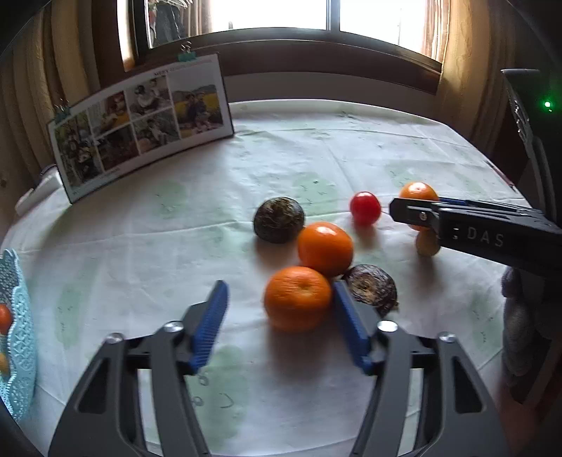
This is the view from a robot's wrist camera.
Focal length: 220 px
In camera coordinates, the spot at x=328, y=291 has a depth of 11.5 cm.
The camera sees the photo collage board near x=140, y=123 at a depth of 23.2 cm.
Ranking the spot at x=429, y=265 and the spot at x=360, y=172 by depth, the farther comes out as the spot at x=360, y=172.
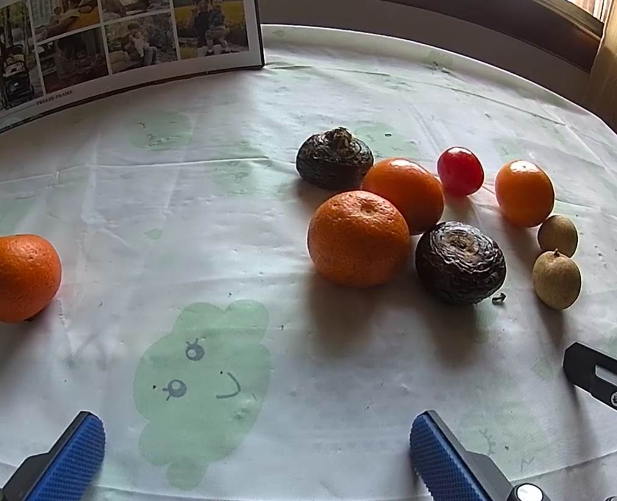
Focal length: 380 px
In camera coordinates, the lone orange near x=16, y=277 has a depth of 10.6 cm.
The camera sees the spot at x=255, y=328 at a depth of 13.1 cm.
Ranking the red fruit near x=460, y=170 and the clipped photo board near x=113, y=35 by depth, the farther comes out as the clipped photo board.
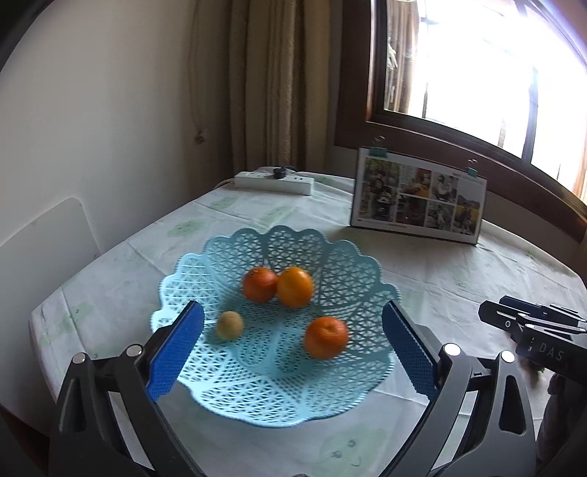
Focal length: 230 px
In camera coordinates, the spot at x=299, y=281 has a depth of 21.8 cm.
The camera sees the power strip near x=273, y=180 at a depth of 50.2 cm.
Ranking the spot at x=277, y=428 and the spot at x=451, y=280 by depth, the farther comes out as the spot at x=451, y=280.
